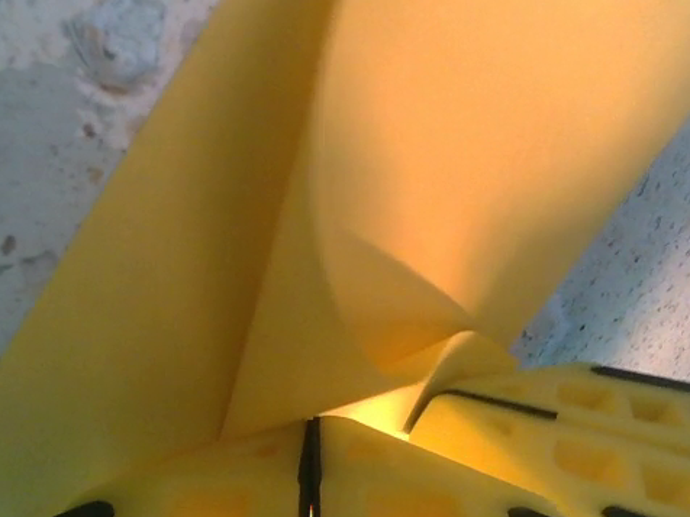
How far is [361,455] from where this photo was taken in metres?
0.076

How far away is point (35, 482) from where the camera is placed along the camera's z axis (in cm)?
6.3

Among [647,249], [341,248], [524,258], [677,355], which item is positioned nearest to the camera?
[341,248]

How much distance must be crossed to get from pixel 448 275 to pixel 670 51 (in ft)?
0.204

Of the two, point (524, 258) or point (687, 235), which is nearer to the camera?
point (524, 258)

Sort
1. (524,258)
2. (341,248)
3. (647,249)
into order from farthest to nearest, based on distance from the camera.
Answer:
(647,249) → (524,258) → (341,248)

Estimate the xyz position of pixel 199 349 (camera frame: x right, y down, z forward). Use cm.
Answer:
(-1.8, 1.1, 7.0)

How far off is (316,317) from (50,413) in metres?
0.036

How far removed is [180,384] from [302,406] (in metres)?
0.024

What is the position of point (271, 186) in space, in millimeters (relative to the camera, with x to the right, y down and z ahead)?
(-9, -8, 65)

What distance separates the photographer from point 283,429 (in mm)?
83

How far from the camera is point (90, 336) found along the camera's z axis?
5.9 centimetres

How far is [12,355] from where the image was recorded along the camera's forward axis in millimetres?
54

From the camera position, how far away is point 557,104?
3.71 inches

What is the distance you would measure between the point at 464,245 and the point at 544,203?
0.071 ft

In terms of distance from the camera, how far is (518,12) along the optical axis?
0.254 ft

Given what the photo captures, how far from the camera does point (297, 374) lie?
0.084 m

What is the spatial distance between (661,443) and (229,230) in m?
0.084

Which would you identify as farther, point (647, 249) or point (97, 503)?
point (647, 249)

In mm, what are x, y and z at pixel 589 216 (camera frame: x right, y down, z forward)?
(51, -9, 122)

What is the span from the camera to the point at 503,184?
0.314 feet

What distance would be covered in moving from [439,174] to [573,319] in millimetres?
81

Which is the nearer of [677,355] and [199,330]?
[199,330]
